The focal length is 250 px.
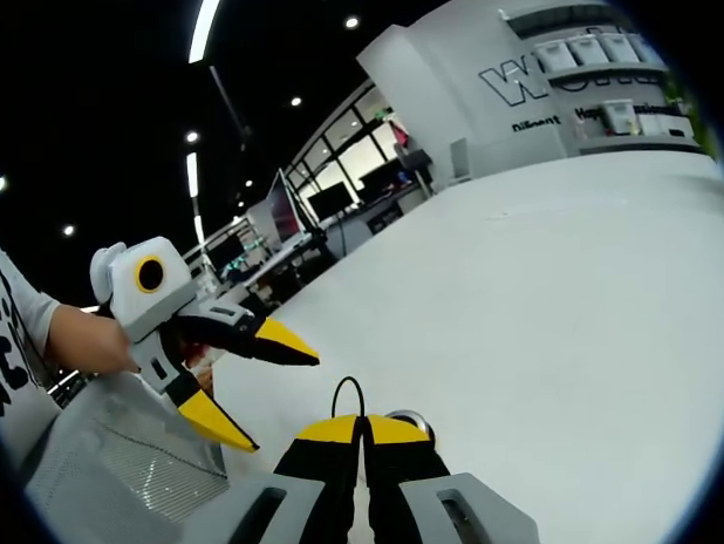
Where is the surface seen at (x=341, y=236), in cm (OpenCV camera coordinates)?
(-16.4, -28.8, 198.1)

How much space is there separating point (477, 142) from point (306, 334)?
2.05 meters

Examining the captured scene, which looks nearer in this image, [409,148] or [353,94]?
[409,148]

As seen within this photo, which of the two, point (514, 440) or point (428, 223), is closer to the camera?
point (514, 440)

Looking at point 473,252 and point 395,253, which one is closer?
point 473,252

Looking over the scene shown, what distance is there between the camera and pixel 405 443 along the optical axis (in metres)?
0.07

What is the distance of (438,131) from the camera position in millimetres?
1930

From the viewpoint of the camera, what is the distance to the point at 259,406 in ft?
0.83

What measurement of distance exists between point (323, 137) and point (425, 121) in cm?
236.3

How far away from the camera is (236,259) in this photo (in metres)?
3.00

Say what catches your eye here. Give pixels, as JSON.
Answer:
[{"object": "thin black rubber ring", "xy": [342, 396]}]

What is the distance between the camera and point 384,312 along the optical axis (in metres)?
0.31

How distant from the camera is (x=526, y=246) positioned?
0.899 ft

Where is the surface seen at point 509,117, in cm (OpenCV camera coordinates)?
(110.8, -120.5, 138.2)

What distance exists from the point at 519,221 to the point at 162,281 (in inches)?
18.33

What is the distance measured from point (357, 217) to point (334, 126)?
98.13 inches

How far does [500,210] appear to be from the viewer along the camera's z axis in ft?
1.41

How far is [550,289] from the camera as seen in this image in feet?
0.62
